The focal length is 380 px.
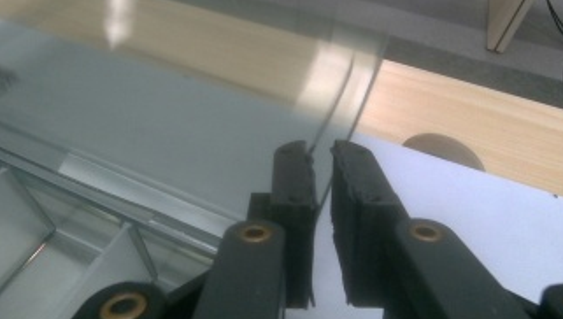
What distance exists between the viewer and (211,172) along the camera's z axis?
6.69 inches

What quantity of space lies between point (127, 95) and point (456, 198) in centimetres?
17.3

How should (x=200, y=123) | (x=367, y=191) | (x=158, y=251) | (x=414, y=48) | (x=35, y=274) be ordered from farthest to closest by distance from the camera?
(x=414, y=48), (x=200, y=123), (x=35, y=274), (x=158, y=251), (x=367, y=191)

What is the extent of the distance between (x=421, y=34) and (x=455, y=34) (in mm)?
141

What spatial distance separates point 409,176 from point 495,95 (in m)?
0.120

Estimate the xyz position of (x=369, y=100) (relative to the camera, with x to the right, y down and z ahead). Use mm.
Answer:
(57, -38, 245)

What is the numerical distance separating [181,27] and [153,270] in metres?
0.208

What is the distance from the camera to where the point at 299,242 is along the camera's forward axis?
7.7cm

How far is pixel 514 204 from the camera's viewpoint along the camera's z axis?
176 millimetres

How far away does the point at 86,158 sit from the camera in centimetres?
17.2

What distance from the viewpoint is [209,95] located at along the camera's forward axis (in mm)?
205

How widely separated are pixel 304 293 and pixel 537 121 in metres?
0.233

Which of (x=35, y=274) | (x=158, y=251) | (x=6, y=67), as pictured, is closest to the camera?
(x=158, y=251)

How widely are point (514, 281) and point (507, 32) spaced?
1479 mm

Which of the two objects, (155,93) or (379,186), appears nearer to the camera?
(379,186)

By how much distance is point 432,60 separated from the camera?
1.351 meters

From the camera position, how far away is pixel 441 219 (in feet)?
0.558

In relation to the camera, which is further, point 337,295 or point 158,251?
point 337,295

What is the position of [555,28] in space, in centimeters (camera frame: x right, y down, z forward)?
(111.9, -53.4, 151.8)

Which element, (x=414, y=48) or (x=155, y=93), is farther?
(x=414, y=48)

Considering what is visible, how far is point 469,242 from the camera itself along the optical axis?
16.4 centimetres

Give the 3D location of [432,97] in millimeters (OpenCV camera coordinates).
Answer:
(100, -41, 250)

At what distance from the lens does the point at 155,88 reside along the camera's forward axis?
20.4 cm
